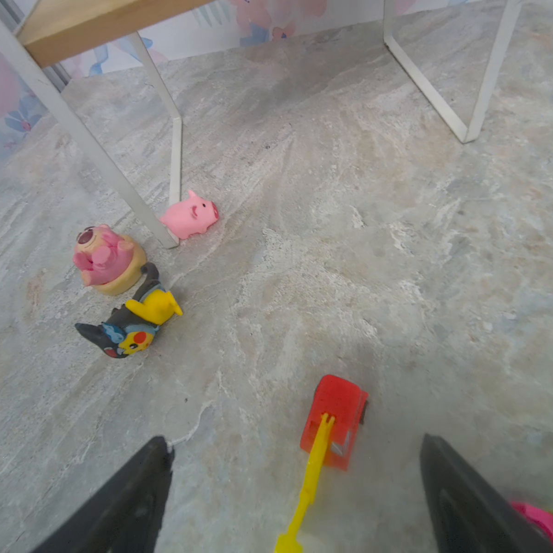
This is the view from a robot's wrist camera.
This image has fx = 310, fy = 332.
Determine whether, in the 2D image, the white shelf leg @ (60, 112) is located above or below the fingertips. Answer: In the 2D image, the white shelf leg @ (60, 112) is above the fingertips.
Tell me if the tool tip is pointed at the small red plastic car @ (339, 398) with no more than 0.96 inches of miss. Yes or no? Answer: no
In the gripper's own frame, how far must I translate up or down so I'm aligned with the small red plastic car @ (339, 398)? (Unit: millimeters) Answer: You'd move 48 millimeters down.
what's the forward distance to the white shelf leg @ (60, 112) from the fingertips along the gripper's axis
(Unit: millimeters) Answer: Something like 143 millimeters.
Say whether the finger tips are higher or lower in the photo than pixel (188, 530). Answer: In the photo, the finger tips appear higher than pixel (188, 530).
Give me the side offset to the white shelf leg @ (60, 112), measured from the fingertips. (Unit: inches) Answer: Probably 5.3 inches left.
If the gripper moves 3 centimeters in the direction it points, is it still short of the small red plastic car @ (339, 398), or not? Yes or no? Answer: yes
